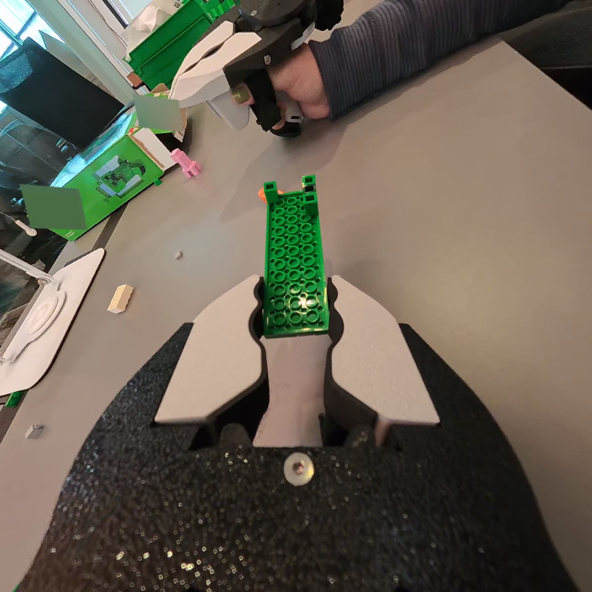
If you measured from the camera, how much farther would the tan brick @ (120, 298) be than the point at (385, 265)?
A: 26cm
B: 6cm
C: 12cm
D: 3cm
-> C: 12cm
At what distance from the camera does the long green lego plate @ (293, 256) appear?
A: 14cm
B: 3cm
C: 7cm
-> A: 14cm
Camera-to-grey table @ (448, 256) range?
A: 15cm
B: 69cm
C: 32cm
D: 148cm
-> A: 15cm
Tell me the distance between the camera and the point at (370, 147).
A: 11cm
B: 49cm
C: 23cm
D: 5cm
-> C: 23cm
Which of the point at (18, 427) and the point at (22, 1) is at the front, depth-wise?
A: the point at (22, 1)
B: the point at (18, 427)
-> B: the point at (18, 427)
Compare the depth of the point at (339, 76) and the point at (238, 177). Which is farther?
A: the point at (238, 177)
B: the point at (339, 76)
-> A: the point at (238, 177)
Between the tan brick @ (120, 298) and the long green lego plate @ (293, 256), what's the distance?
A: 3cm
B: 25cm
C: 12cm
D: 5cm
-> B: 25cm
I'd like the distance from the camera to the point at (373, 251).
A: 9cm
B: 18cm
-> B: 18cm
